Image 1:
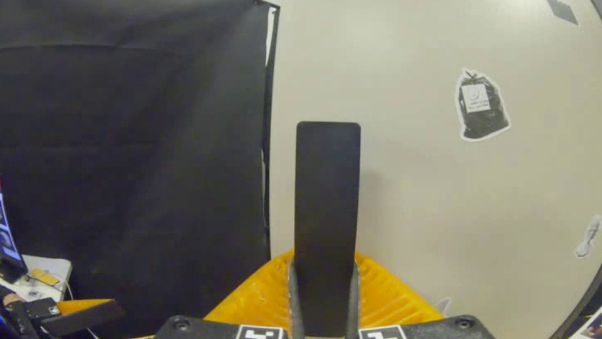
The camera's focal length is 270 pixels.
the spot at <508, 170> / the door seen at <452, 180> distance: 0.041m.
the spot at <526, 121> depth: 0.122m.
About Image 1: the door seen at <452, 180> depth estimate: 0.147m.
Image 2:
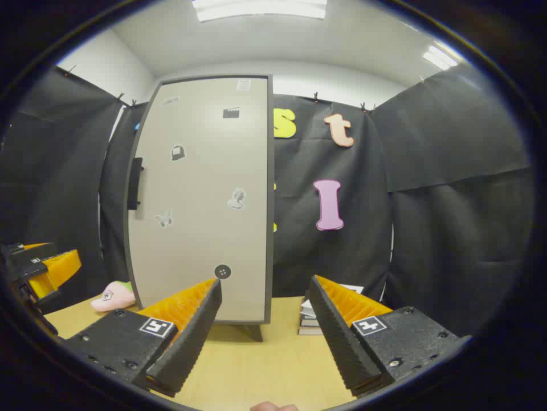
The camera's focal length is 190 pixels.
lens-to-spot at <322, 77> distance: 1.193m.
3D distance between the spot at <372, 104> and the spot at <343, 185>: 0.946m.
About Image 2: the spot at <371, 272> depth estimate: 0.964m.
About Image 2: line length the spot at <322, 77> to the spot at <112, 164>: 1.827m.
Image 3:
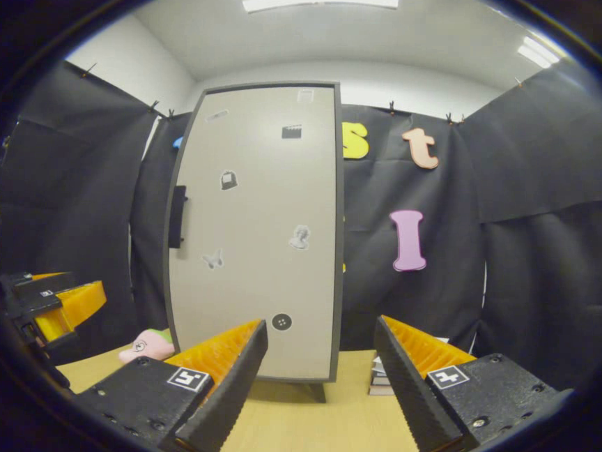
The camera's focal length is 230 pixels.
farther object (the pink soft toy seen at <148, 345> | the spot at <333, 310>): The pink soft toy seen at <148, 345>.
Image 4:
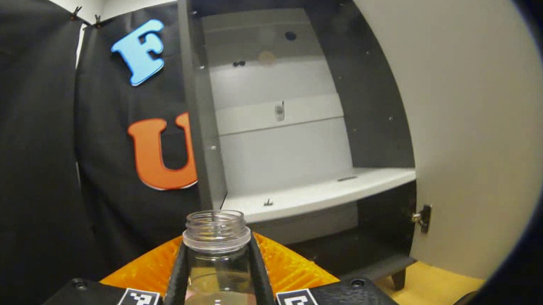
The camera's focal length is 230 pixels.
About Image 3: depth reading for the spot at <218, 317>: 0.399m.
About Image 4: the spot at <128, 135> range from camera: 0.733m.
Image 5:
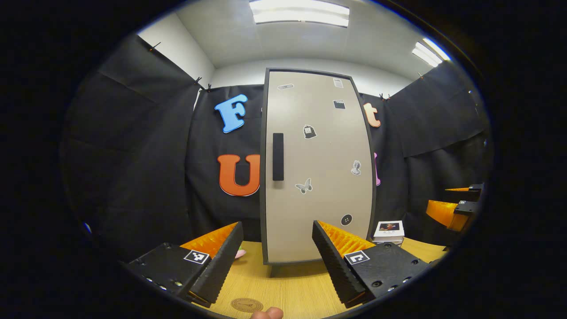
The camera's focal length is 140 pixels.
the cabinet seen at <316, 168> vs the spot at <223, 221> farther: The spot at <223, 221>.
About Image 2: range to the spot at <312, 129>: 1.094m.
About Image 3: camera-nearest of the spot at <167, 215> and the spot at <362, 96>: The spot at <167, 215>.
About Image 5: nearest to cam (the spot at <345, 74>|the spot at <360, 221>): The spot at <360, 221>.
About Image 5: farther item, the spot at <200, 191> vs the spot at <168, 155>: The spot at <200, 191>.
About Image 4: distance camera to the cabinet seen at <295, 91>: 0.600m.
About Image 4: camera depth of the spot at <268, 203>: 0.351m.
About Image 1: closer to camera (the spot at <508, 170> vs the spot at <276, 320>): The spot at <276, 320>.
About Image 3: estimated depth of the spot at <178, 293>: 0.410m.
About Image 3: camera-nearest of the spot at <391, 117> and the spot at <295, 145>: The spot at <295, 145>.
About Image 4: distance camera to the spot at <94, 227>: 0.681m.
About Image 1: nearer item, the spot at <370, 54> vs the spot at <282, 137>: The spot at <370, 54>.
